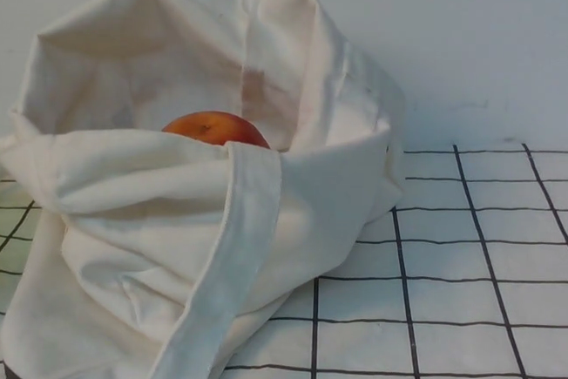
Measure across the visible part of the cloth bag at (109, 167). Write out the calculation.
True size ≈ 20.3 cm
Opposite edges: (26, 76), (257, 329)
Size in the image = √((257 − 26)² + (329 − 76)²) = 343 px
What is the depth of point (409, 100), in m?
0.585
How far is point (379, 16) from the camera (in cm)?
54.4
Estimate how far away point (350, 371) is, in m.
0.394
